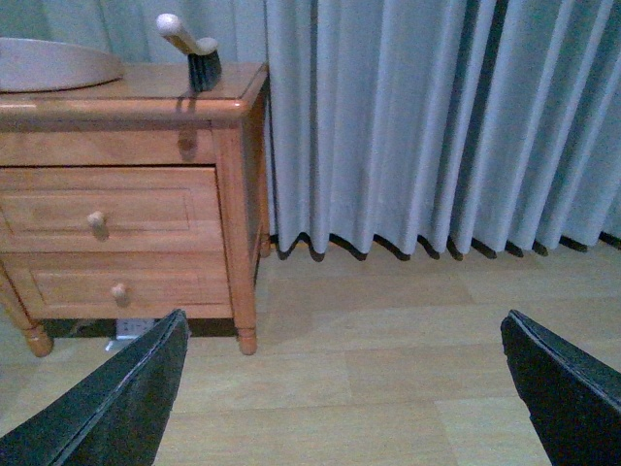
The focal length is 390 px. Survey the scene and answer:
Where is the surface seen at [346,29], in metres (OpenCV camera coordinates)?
(0.075, -0.429, 0.792)

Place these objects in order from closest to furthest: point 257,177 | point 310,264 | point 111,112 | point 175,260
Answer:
point 111,112
point 175,260
point 257,177
point 310,264

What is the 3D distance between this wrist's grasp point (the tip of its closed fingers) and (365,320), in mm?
839

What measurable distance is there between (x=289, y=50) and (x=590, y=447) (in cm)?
84.6

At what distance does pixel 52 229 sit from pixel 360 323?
2.104 ft

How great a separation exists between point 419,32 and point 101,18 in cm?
64.1

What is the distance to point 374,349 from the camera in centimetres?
83.5

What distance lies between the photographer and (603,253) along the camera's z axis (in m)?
1.12

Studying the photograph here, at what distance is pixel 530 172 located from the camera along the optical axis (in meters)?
0.92

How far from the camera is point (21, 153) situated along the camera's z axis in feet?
1.81

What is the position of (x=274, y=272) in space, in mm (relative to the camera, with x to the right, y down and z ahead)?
(-100, 95, 1060)

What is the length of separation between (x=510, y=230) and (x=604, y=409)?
41.12 inches

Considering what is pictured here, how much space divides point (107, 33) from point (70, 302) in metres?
0.54

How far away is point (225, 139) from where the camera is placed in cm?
54.3

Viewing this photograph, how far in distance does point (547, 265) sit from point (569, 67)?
0.53 m

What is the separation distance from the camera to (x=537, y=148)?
2.934 ft

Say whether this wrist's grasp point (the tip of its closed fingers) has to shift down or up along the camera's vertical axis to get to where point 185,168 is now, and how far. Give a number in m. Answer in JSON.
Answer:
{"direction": "up", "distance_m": 0.125}

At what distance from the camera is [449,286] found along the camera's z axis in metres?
1.02

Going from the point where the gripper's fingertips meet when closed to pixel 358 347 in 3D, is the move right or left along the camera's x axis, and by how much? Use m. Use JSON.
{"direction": "right", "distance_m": 0.096}

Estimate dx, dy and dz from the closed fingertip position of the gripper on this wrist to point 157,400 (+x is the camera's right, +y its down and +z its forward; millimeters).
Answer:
(-42, 14, -15)

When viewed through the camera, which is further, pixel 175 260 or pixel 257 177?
pixel 257 177

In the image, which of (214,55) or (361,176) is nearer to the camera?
(214,55)

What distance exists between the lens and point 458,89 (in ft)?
2.71

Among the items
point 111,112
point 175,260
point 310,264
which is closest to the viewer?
point 111,112

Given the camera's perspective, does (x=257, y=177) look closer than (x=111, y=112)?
No

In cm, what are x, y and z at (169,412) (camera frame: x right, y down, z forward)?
(-3.4, 4.2, 9.2)

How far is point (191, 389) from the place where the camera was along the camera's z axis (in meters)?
0.73
